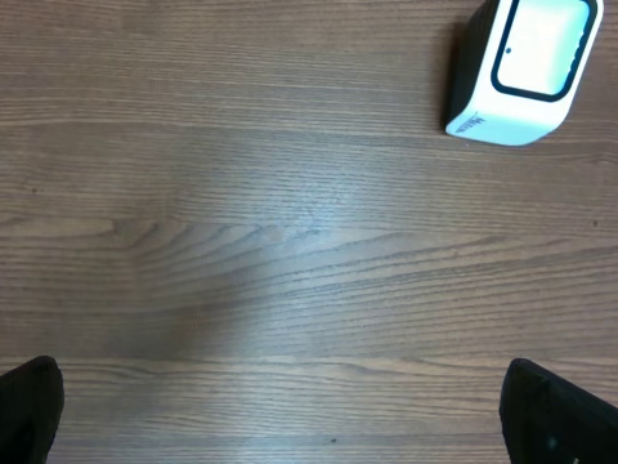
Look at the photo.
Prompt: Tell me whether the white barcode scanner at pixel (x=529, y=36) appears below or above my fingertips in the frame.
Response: Above.

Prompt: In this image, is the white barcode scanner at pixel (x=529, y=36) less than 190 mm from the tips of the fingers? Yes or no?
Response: No.

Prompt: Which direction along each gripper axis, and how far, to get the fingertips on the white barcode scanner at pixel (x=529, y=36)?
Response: Right: 207 mm, up: 68 mm, forward: 304 mm.

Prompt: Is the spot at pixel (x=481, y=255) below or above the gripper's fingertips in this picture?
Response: Above.

